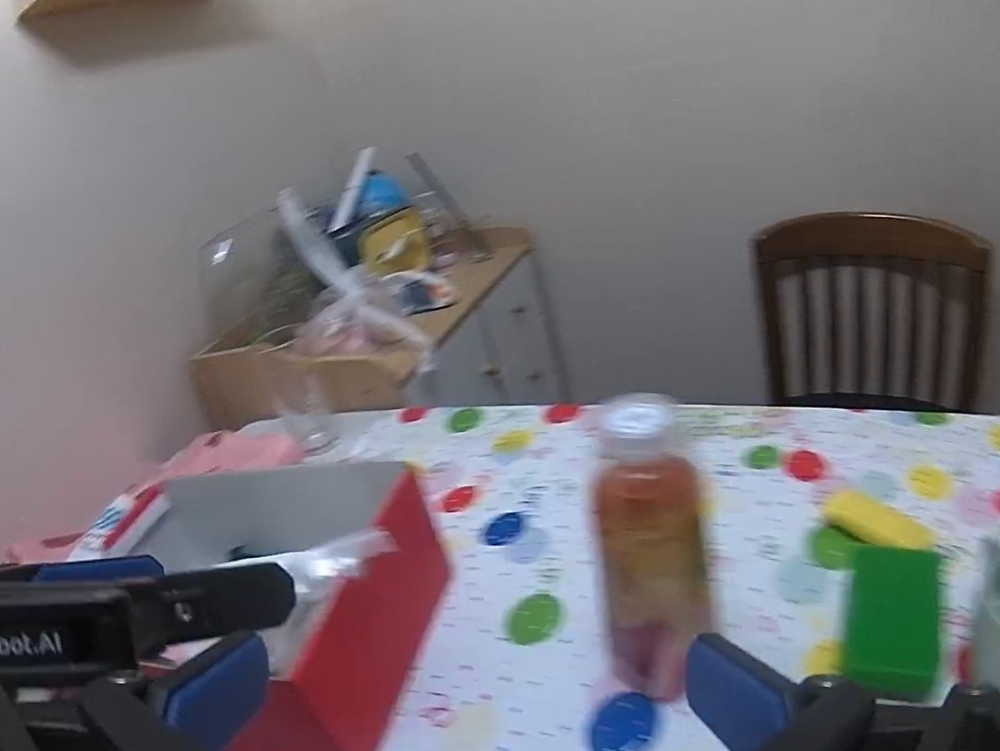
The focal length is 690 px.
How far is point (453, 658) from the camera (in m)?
0.484
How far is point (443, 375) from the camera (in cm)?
97.8
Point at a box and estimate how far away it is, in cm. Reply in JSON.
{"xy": [324, 718], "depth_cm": 37.3}
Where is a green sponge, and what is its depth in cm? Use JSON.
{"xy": [891, 642], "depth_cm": 35.3}
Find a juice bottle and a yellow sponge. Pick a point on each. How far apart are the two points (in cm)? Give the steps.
Juice bottle: at (646, 494), depth ≈ 33.7 cm
Yellow sponge: at (860, 514), depth ≈ 46.8 cm
Gap across the image ≈ 21.0 cm
Depth gap = 46.8 − 33.7 = 13.1 cm
Total distance = √(gap across the image² + depth gap²) = √(21.0² + 13.1²) = 24.8 cm
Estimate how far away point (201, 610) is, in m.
0.162
